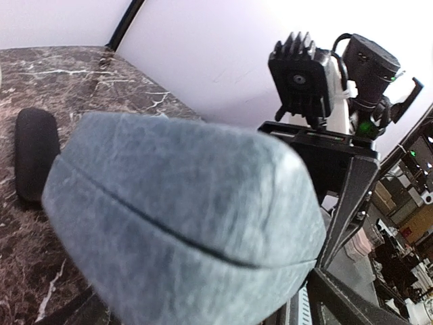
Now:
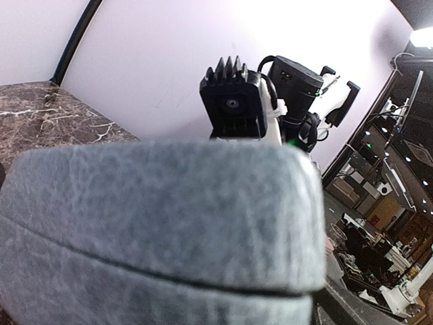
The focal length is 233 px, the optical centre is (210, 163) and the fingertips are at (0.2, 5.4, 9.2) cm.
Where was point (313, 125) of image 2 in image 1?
[387, 108]
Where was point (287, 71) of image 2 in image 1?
[364, 52]
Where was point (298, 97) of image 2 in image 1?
[373, 80]
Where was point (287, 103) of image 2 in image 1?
[359, 85]
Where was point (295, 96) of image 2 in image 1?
[370, 78]
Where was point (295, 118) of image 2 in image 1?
[367, 101]
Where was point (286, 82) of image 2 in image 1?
[362, 64]
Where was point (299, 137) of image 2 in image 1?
[371, 119]
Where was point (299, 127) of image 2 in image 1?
[371, 111]
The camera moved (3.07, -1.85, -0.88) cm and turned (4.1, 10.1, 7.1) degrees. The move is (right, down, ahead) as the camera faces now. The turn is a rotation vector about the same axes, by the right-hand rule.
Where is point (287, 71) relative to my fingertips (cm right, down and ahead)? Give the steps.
Same point in image 1: (364, 52)
Lens distortion: too large to triangulate
Depth by eye ≈ 19.9 cm
Right of the camera ≈ 7.3 cm
Down from the camera ≈ -8.6 cm
Offset = (right, down, depth) - fingertips = (7.3, -8.6, 19.9) - (0.2, 5.4, 9.2) = (7.1, -14.0, 10.7) cm
If I closed now, would that point be between the fingertips? no
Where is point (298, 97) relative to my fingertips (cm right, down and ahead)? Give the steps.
Same point in image 1: (373, 80)
Lens distortion: too large to triangulate
Depth by eye ≈ 20.4 cm
Right of the camera ≈ 8.3 cm
Down from the camera ≈ -6.3 cm
Offset = (right, down, depth) - fingertips = (8.3, -6.3, 20.4) - (0.2, 5.4, 9.2) = (8.1, -11.7, 11.2) cm
If I closed now, would that point be between the fingertips? no
